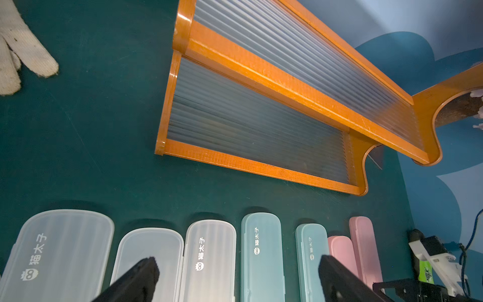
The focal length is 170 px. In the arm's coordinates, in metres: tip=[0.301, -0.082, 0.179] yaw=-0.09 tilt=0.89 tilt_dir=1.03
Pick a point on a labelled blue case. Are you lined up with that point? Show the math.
Labelled blue case: pixel (262, 257)
Spot straight below the gripper: (183, 237)
Error right in the picture ≈ 0.123 m
Error up in the picture ≈ -0.032 m
Picture right, in the arm's axes = (cos(yaw), sin(yaw)) = (cos(-0.09), sin(-0.09)) = (0.996, -0.090)
Picture up, in the arm's axes = (-sin(yaw), cos(yaw)) = (0.090, 0.996)
Move = error right × picture right + error up × picture up = 0.123 × (0.996, -0.090) + (-0.032) × (0.090, 0.996) = (0.120, -0.043) m
New position = tip + move = (0.301, -0.082) + (0.120, -0.043) = (0.421, -0.125) m
Length of the move = √(0.120² + (-0.043)²) = 0.127 m
Lined up (within 0.02 m)? 0.127 ≥ 0.02, so no
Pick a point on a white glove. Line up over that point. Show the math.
White glove: pixel (42, 59)
Spot straight below the gripper: (183, 237)
Error right in the picture ≈ -0.181 m
Error up in the picture ≈ 0.194 m
Picture right, in the arm's axes = (cos(yaw), sin(yaw)) = (cos(-0.09), sin(-0.09)) = (0.996, -0.090)
Picture up, in the arm's axes = (-sin(yaw), cos(yaw)) = (0.090, 0.996)
Move = error right × picture right + error up × picture up = -0.181 × (0.996, -0.090) + 0.194 × (0.090, 0.996) = (-0.163, 0.210) m
New position = tip + move = (0.301, -0.082) + (-0.163, 0.210) = (0.138, 0.128) m
Length of the move = √((-0.163)² + 0.210²) = 0.266 m
Lined up before moving (within 0.02 m)? 0.266 ≥ 0.02, so no
